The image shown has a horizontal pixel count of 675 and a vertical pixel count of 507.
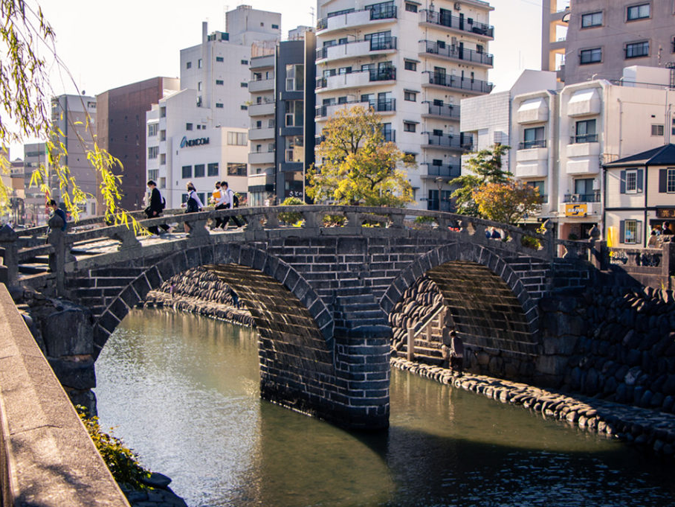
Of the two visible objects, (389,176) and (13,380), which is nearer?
(13,380)

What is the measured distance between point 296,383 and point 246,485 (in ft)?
22.7

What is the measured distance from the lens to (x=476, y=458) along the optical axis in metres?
19.6

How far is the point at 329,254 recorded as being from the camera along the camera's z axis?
2178cm

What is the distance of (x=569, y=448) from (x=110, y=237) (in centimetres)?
1321

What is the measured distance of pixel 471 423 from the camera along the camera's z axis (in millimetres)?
22632

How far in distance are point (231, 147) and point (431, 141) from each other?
20.4 meters

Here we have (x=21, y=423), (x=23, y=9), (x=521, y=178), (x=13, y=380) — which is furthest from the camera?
(x=521, y=178)

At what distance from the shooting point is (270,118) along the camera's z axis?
62.2 m

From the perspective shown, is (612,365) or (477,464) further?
(612,365)

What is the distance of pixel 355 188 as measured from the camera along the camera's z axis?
4202cm

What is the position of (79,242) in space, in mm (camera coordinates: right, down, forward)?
(-5741, -249, 16870)

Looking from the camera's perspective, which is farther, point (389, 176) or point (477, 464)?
point (389, 176)

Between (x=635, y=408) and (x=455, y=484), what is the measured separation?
7897 mm

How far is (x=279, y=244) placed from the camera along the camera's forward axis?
68.3ft

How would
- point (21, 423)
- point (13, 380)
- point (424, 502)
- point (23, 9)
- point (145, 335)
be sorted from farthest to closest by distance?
point (145, 335) > point (424, 502) > point (23, 9) > point (13, 380) > point (21, 423)

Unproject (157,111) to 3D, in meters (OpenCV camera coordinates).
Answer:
(-18.05, -14.23, 75.62)

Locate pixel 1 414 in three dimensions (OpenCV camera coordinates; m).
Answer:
(-1.50, 0.72, 3.40)

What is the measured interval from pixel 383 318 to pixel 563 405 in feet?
21.3

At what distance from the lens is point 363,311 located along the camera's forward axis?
864 inches

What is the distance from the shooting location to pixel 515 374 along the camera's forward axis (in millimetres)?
27343

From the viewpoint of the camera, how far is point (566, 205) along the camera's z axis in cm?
4222

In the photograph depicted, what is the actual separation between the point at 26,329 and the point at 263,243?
14.9m
